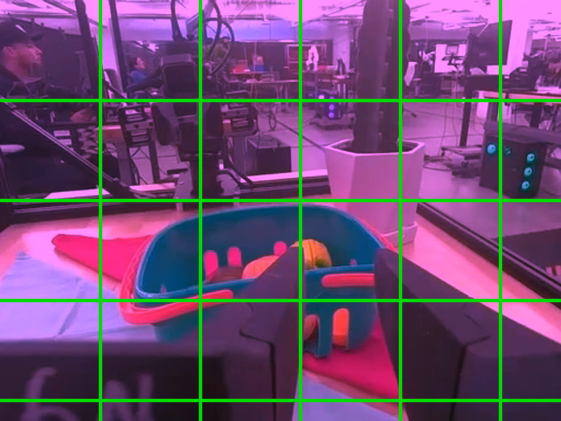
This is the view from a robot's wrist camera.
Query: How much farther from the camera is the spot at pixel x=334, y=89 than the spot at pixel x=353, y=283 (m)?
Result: About 4.51 m.
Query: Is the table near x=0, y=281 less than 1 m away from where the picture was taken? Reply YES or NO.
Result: YES.
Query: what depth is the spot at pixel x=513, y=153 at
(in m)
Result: About 3.12 m.
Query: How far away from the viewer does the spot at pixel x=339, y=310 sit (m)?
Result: About 0.31 m.
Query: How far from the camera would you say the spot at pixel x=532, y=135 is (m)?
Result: About 3.06 m.
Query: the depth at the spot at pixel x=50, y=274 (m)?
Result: About 0.51 m.
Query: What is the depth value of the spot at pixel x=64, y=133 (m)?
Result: About 2.12 m.
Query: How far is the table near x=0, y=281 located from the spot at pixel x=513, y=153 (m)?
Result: About 3.56 m.
